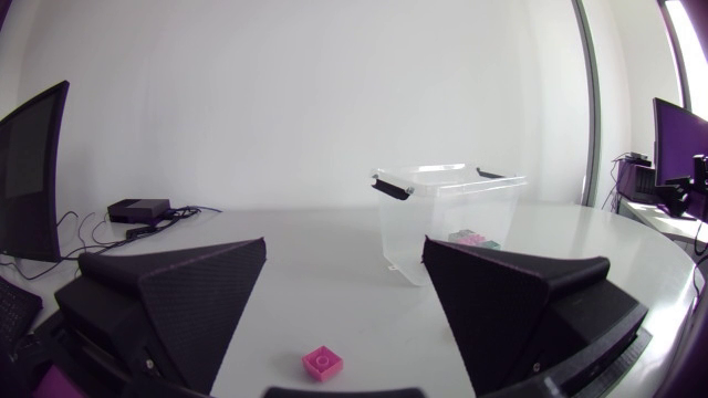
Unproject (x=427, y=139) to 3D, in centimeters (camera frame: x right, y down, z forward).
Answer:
(28.6, -13.8, 81.4)

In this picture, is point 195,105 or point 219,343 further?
point 195,105

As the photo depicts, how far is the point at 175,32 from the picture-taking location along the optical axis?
2.150 ft

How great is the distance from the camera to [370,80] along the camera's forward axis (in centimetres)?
76.0

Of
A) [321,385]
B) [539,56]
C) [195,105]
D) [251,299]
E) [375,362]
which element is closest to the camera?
[321,385]

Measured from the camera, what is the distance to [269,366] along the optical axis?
0.221m

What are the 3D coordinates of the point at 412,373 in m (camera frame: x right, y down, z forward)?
(0.076, 0.213, 0.210)

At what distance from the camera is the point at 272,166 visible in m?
0.791

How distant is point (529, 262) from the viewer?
5.2cm

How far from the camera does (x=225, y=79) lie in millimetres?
719

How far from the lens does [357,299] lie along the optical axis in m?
0.359

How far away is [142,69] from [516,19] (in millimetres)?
1570

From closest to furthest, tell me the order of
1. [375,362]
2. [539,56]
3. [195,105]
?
[375,362] < [195,105] < [539,56]

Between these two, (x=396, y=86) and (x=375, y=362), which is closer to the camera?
(x=375, y=362)

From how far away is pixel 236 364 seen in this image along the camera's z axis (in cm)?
21.5

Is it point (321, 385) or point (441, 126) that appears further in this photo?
point (441, 126)

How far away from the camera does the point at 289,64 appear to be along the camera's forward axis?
28.72 inches

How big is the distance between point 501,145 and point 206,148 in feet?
3.587

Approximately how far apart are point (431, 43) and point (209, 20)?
79.5cm

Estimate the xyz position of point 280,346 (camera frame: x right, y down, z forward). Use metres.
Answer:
(-0.078, 0.206, 0.255)

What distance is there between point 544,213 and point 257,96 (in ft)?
3.456

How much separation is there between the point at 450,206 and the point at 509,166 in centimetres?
74.3

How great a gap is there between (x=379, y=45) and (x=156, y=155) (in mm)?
888
